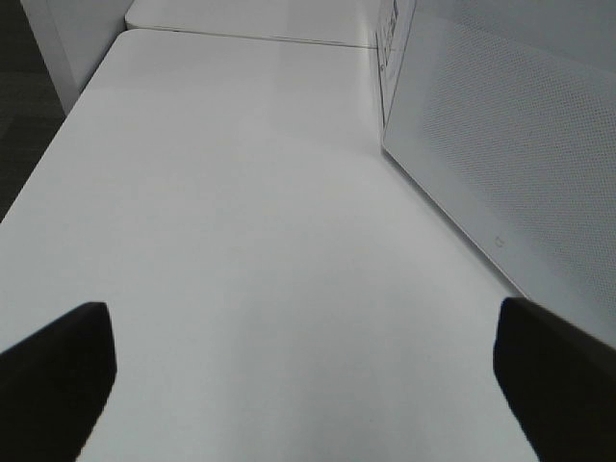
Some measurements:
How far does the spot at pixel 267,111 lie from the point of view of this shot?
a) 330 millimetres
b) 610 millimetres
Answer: b
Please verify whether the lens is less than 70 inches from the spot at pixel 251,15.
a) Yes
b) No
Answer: a
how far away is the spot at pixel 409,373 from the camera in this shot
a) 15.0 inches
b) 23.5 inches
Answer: a
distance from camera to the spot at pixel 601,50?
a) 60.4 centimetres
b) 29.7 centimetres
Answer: b
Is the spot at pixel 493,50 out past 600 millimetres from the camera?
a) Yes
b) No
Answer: b
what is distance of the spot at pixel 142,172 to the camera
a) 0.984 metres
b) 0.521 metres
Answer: b
